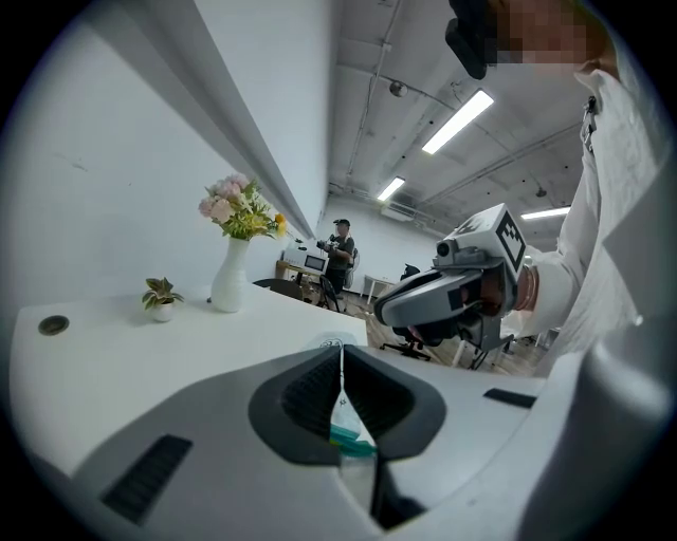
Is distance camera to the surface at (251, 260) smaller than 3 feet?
No
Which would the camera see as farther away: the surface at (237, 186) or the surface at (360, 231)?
surface at (360, 231)
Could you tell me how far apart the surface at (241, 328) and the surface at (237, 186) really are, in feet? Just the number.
1.1
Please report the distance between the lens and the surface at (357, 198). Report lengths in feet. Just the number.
15.7
